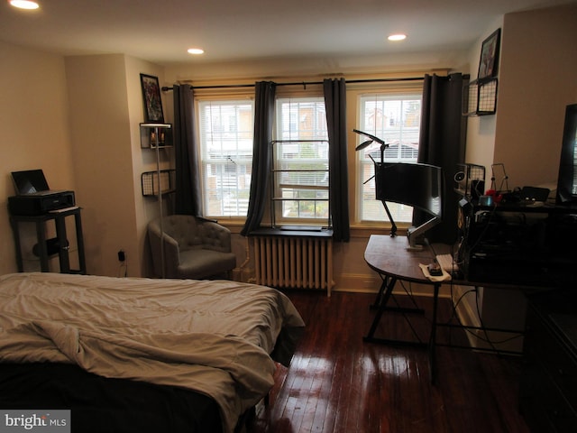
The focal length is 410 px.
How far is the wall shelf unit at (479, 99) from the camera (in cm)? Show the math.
Endpoints: (480, 80), (480, 115)
Physical size ≈ 24.8 cm
Size in pixels = 115 − 80 = 35 px
Distance from the camera = focal length × physical size / size in pixels = 410 × 24.8 / 35 = 290.5 cm
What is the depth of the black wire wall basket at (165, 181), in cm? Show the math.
Endpoints: (140, 183), (174, 183)
Physical size ≈ 34.1 cm
Size in pixels = 174 − 140 = 34 px
Distance from the camera = focal length × physical size / size in pixels = 410 × 34.1 / 34 = 411.2 cm
